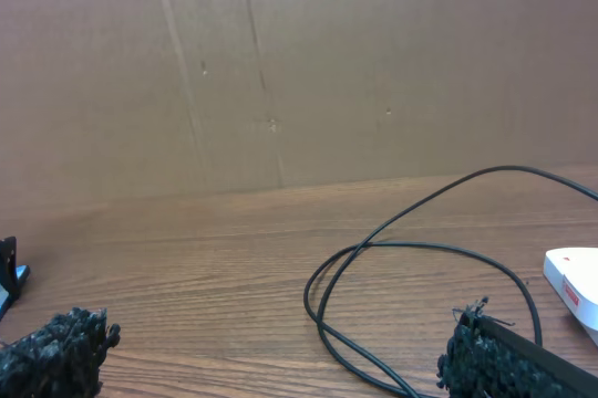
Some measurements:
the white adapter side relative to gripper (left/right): right
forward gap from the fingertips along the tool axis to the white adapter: 16.2 cm
